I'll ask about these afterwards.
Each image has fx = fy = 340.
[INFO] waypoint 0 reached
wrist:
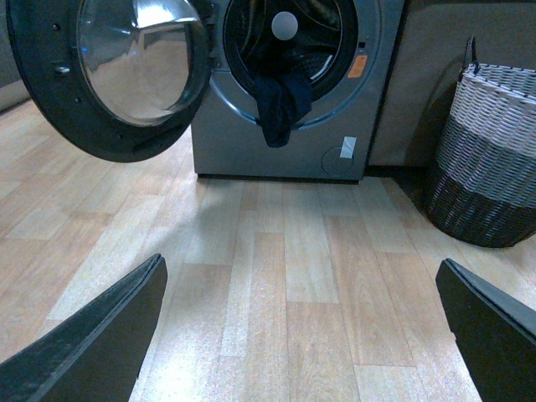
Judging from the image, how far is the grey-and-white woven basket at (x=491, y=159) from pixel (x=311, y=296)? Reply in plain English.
I get 22.8 in.
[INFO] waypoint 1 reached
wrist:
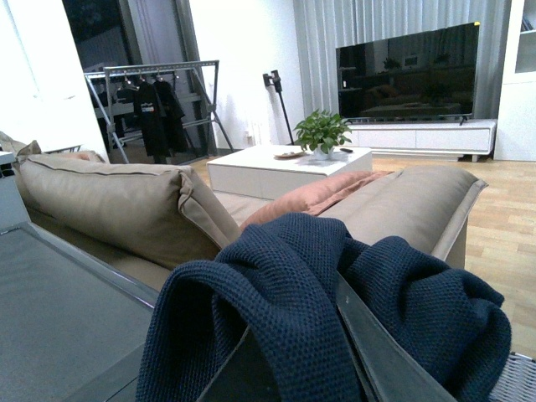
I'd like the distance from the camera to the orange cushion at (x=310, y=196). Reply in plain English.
Depth: 37.9 in.
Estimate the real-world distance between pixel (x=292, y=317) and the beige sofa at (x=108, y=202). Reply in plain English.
26.4 in or so.
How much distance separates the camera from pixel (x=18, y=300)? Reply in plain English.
I'd estimate 12.5 in.
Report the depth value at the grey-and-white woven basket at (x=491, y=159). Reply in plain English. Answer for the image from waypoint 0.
Its depth is about 33.6 in.
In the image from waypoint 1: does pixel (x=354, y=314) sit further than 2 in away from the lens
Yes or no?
yes
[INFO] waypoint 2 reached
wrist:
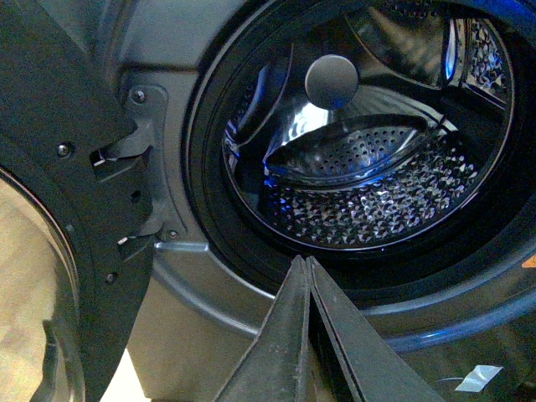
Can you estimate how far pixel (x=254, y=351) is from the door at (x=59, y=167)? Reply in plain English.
Around 7.1 in, point to point.
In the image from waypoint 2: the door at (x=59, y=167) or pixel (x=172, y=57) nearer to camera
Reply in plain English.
The door at (x=59, y=167) is closer to the camera.
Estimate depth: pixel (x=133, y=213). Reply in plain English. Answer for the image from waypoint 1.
It's about 24.0 in away.
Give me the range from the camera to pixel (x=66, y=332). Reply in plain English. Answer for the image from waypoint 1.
Pixel (x=66, y=332) sits about 10.1 in away.
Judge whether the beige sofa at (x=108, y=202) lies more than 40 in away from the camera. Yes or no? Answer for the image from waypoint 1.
no
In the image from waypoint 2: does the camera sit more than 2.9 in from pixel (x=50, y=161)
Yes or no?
yes
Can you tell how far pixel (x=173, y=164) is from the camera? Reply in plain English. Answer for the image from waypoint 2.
Looks like 11.1 in.
